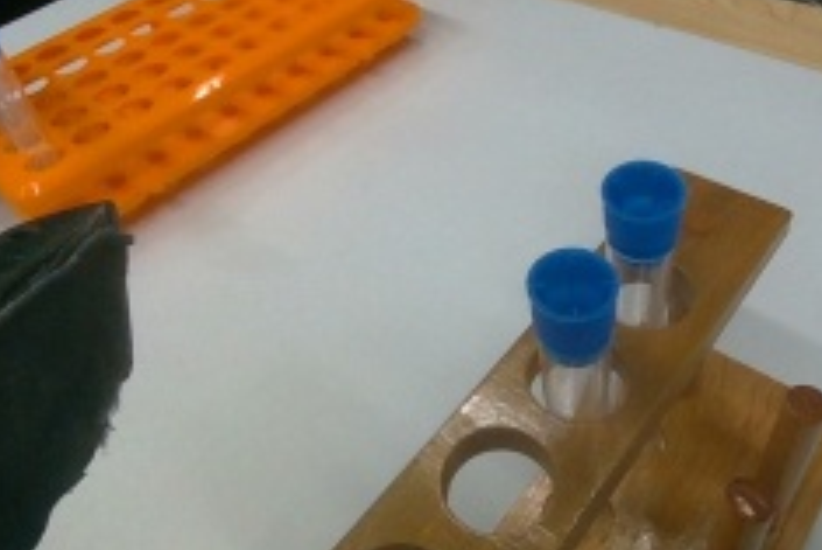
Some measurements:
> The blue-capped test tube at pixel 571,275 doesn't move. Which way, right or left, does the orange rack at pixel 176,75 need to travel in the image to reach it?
Right.
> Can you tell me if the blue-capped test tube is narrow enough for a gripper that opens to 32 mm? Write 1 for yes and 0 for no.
1
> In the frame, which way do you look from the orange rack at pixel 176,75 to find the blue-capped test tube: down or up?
Down.
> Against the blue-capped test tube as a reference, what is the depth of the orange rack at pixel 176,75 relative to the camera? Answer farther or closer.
Farther.
